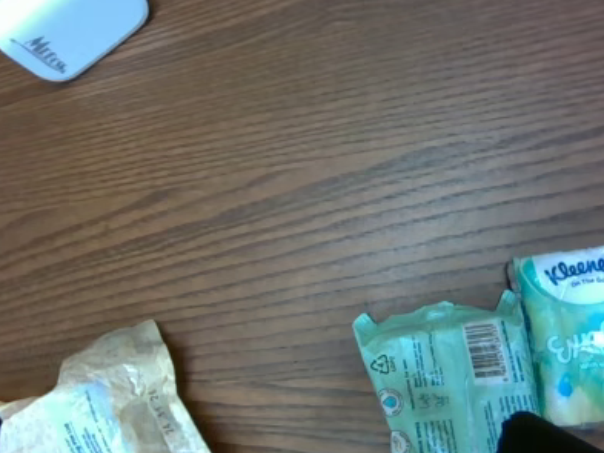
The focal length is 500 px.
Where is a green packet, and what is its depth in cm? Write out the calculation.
Location: (444, 353)
Edges: (390, 430), (537, 407)
Span in the image = sqrt((537 - 390)^2 + (430 - 407)^2) = 149 px
Real span: about 6.5 cm
Distance from the camera = focal length * real span / span in the image = 500 * 6.5 / 149 = 21.8 cm
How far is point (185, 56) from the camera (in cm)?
31.4
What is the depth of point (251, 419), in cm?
28.2
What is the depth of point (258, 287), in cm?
28.7
